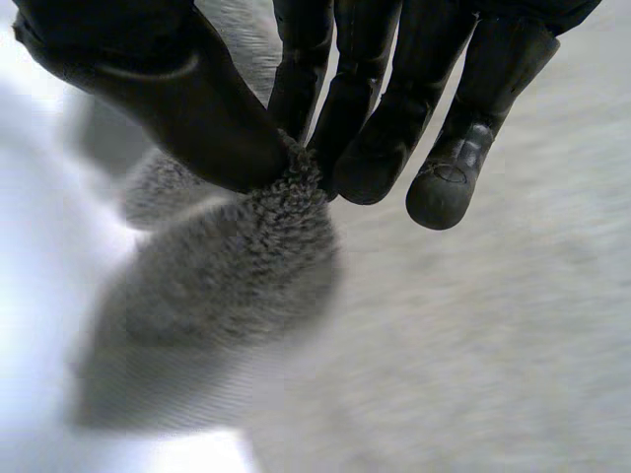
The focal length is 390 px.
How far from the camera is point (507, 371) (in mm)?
528

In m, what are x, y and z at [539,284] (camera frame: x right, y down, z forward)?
(0.318, 0.071, 0.539)

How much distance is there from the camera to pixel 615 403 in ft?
1.615

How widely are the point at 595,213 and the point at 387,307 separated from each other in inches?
12.57

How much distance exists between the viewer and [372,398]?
0.565m

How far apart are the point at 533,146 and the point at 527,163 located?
0.028 metres

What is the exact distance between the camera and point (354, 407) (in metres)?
0.569

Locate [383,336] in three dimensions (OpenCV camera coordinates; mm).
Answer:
(106, 154, 578)

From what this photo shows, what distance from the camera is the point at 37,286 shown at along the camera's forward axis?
46.4 centimetres

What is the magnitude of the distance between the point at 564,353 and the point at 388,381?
0.781 feet

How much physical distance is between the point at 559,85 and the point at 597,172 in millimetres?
148

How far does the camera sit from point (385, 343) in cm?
57.5

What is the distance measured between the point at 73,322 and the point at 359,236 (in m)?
0.408

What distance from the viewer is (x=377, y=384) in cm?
56.7

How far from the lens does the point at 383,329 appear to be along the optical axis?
22.82 inches

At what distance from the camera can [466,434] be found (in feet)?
1.723

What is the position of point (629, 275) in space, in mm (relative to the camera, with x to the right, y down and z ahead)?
(426, 57, 516)
